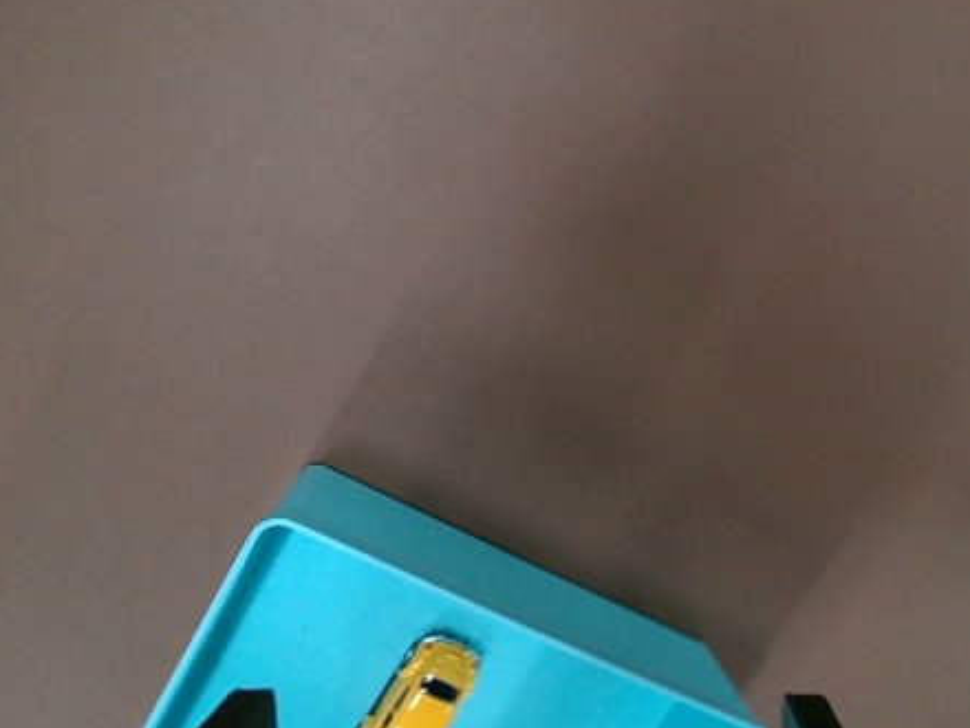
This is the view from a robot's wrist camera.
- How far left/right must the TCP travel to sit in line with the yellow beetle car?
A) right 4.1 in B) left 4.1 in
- B) left 4.1 in
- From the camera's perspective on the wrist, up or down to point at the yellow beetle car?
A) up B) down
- B) down
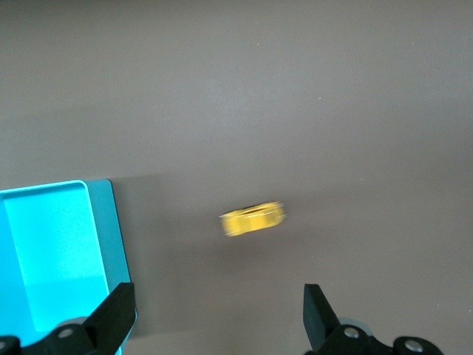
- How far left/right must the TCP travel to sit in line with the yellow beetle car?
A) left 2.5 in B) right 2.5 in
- B) right 2.5 in
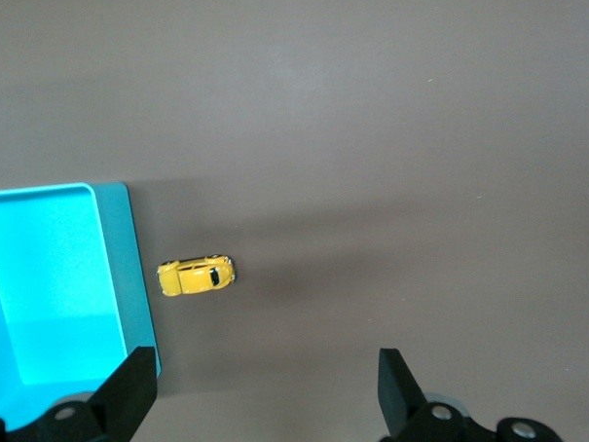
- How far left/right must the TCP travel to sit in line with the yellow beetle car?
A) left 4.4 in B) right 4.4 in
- A) left 4.4 in
